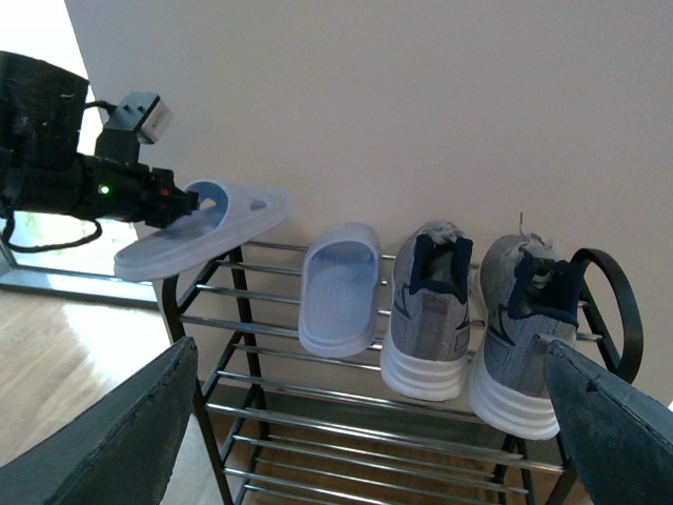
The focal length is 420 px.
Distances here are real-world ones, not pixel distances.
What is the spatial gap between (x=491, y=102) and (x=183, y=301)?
0.442 metres

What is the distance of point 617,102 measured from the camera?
479 mm

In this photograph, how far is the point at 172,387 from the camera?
8.4 centimetres

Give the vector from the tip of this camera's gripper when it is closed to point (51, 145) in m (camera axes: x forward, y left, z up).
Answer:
(0.183, 0.203, 0.099)

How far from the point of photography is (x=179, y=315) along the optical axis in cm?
49.4

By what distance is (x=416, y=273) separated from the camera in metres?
0.396

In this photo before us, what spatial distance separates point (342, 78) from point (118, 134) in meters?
0.271

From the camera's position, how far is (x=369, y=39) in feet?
1.596

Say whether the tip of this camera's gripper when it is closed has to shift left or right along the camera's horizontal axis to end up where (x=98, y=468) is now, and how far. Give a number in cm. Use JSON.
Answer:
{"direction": "left", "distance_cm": 4.4}

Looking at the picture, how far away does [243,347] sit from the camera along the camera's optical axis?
709 mm

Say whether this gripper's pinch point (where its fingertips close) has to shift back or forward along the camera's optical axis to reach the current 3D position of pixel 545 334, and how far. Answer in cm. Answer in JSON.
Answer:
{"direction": "forward", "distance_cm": 20.5}

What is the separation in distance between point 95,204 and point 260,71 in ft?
0.969

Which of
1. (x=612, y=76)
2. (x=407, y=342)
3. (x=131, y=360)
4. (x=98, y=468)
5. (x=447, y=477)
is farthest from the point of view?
(x=131, y=360)

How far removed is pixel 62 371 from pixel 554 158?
4.162ft

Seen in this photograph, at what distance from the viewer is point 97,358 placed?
1.177m

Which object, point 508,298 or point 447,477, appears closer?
point 508,298

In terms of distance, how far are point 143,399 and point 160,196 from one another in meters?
0.327

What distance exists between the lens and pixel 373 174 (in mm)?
575

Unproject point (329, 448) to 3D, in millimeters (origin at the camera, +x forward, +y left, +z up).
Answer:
(909, 15, -417)

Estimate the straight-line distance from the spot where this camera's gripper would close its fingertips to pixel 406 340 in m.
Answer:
0.279

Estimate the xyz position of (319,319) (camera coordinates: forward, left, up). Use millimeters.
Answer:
(457, 19, -67)

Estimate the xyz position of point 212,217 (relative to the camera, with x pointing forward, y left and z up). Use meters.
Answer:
(0.416, 0.123, 0.040)

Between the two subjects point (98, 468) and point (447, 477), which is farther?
point (447, 477)

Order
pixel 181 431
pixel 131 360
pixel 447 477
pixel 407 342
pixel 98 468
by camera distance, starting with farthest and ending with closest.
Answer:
pixel 131 360
pixel 447 477
pixel 407 342
pixel 181 431
pixel 98 468

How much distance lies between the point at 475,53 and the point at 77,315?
136.2 centimetres

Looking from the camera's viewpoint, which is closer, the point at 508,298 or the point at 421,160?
the point at 508,298

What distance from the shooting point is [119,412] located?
0.071m
